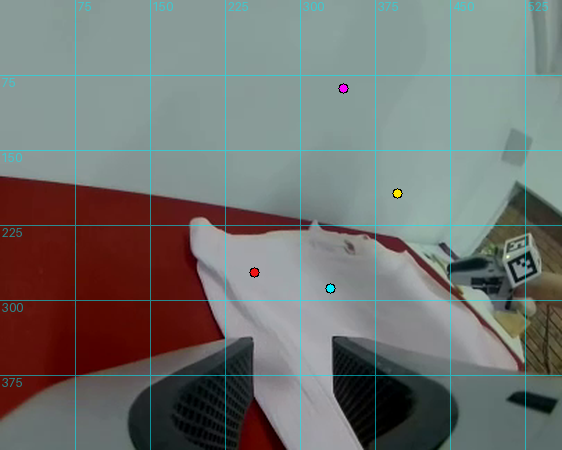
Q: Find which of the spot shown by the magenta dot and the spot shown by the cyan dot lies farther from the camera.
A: spot shown by the magenta dot
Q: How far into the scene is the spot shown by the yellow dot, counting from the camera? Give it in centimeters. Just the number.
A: 57.8
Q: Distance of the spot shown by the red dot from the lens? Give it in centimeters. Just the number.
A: 22.0
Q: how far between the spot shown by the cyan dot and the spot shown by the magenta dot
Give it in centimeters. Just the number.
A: 33.2
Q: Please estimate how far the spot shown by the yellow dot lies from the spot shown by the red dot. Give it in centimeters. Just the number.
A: 54.2
